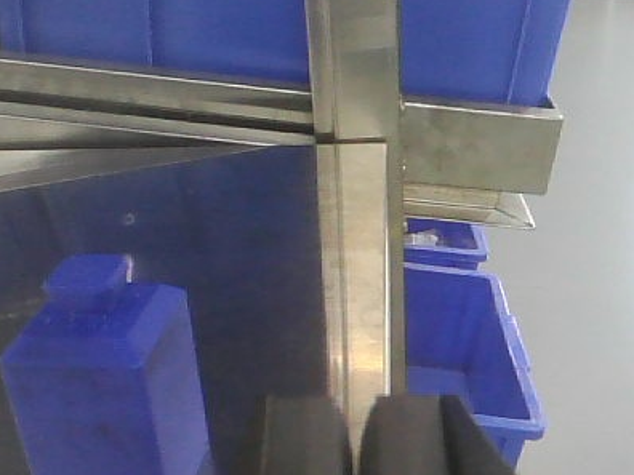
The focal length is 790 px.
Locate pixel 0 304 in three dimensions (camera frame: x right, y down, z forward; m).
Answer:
(-0.156, 0.033, 0.405)

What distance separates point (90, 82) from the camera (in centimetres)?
62.6

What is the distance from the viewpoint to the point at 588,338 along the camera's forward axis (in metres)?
1.687

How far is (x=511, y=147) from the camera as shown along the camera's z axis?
63.6 centimetres

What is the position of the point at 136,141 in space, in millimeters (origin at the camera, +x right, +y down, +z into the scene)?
(-137, -73, 613)

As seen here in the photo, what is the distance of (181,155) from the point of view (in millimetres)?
578

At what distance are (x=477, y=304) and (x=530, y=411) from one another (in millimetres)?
313

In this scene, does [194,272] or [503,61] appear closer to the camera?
[194,272]

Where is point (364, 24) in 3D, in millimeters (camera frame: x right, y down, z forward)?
(33, -147, 549)

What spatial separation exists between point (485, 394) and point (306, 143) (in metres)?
0.689

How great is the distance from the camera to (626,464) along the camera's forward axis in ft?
4.400

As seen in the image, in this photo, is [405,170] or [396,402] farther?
[405,170]

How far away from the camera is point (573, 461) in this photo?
4.437 ft

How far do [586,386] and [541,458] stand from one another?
0.240 m

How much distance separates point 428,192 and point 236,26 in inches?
8.36

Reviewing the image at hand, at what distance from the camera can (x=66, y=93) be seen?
2.067 feet

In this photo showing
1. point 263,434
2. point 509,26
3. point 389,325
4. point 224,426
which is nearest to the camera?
point 263,434

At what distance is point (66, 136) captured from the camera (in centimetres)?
61.7

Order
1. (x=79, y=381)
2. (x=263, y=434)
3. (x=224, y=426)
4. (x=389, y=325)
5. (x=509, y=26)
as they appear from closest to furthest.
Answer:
1. (x=263, y=434)
2. (x=79, y=381)
3. (x=224, y=426)
4. (x=389, y=325)
5. (x=509, y=26)

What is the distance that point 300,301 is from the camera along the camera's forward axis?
39.8 cm

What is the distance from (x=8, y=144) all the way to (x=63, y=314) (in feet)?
1.319

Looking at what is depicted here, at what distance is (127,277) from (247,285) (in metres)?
0.145

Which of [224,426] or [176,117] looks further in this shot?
[176,117]
